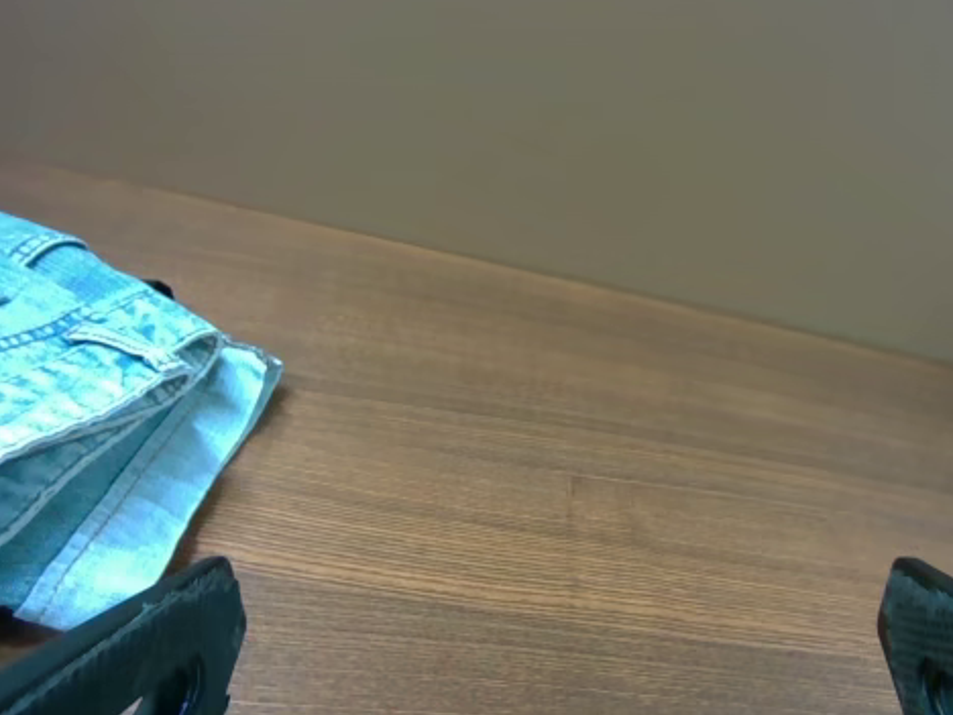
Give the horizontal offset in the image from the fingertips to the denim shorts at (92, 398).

18.0 centimetres left.

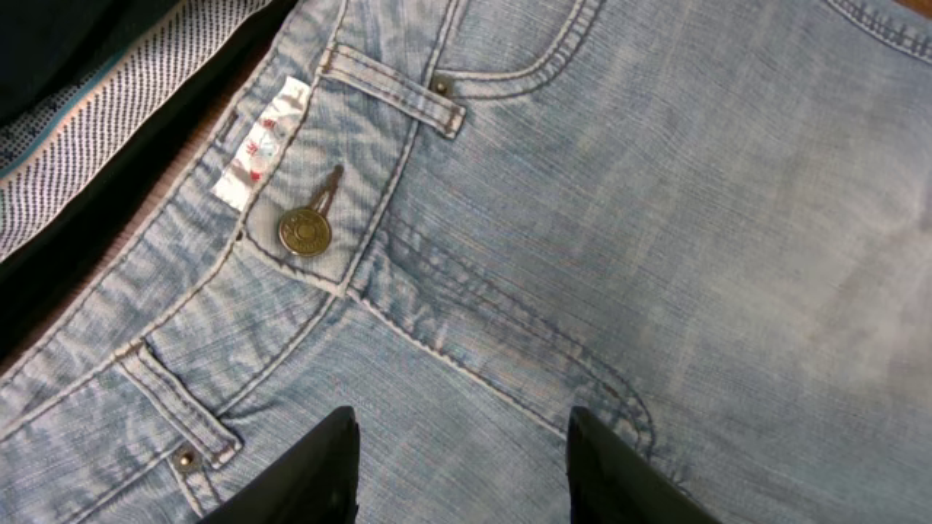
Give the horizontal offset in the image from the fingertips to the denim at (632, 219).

7.1 centimetres right.

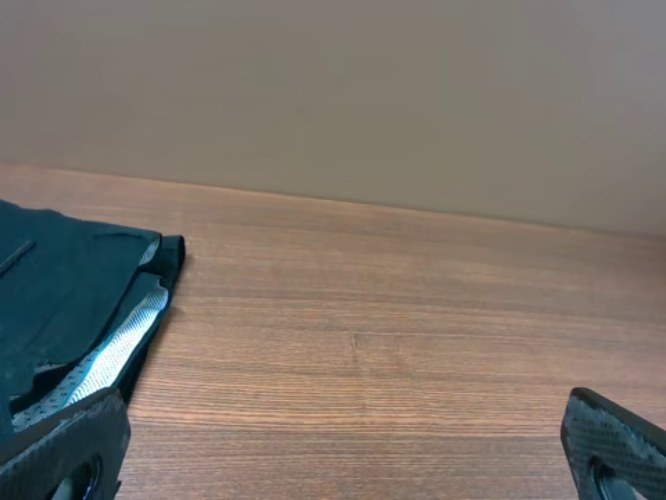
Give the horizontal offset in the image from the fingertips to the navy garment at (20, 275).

24.2 centimetres left.

